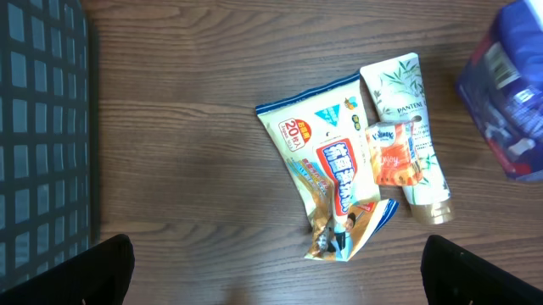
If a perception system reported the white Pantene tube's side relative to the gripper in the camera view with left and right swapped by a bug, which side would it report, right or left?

Left.

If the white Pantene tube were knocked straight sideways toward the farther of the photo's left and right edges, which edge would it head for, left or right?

Left.

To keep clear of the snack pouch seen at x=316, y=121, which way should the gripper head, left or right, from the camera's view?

Left.

